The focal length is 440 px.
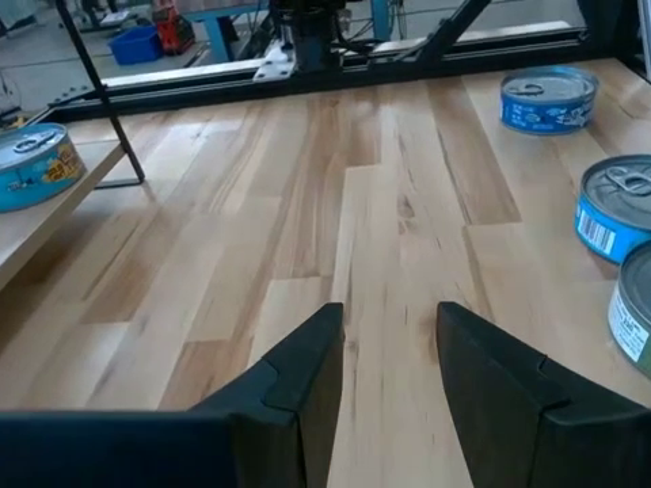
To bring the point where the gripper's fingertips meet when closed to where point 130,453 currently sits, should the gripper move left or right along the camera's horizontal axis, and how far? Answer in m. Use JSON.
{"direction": "left", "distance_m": 0.033}

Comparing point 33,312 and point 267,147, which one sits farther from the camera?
point 267,147

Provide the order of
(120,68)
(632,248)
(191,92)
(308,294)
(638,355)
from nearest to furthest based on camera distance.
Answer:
(638,355) → (632,248) → (308,294) → (191,92) → (120,68)

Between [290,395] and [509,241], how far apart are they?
0.258 metres

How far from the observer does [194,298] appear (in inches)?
11.72

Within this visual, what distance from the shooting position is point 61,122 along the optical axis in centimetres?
62.2

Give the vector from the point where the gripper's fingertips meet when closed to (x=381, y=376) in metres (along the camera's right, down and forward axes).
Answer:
(0.012, 0.048, 0.116)

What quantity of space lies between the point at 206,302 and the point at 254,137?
0.249 m

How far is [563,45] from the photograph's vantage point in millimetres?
509

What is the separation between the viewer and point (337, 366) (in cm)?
8.6

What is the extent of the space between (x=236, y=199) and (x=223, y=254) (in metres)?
0.074

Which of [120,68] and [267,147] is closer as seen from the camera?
[267,147]

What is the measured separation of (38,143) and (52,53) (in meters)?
5.175

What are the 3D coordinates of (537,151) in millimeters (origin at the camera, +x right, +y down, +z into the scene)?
(183, -80, 366)

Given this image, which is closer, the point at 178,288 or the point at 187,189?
the point at 178,288

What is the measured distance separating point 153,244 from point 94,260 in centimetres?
4.6

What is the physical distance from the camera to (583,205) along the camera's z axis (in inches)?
10.37

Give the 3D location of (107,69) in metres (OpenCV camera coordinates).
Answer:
(-1.945, -1.564, 4.071)

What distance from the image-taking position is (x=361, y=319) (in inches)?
10.15

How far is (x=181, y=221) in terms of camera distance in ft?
1.233

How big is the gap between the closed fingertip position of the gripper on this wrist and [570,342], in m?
0.157

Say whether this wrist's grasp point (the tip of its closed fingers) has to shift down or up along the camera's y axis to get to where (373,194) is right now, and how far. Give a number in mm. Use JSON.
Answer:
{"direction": "up", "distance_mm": 60}

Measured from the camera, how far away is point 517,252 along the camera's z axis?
27.6 centimetres

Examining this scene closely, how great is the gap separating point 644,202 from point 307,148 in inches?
11.65

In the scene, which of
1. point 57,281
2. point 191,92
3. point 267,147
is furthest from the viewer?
point 191,92

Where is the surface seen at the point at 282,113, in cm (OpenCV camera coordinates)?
(-5.0, -15.6, 52.8)

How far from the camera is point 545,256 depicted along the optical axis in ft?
0.880
